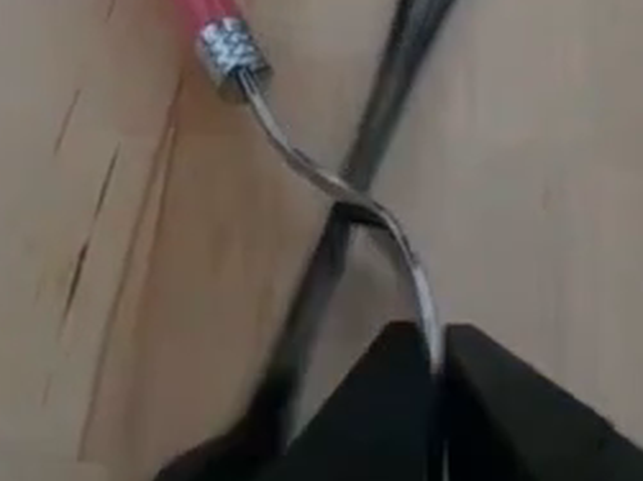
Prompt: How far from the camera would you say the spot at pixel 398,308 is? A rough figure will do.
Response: Roughly 130 mm.

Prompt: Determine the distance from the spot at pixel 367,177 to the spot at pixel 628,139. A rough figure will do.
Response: Roughly 50 mm.

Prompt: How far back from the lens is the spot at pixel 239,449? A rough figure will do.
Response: Roughly 119 mm.

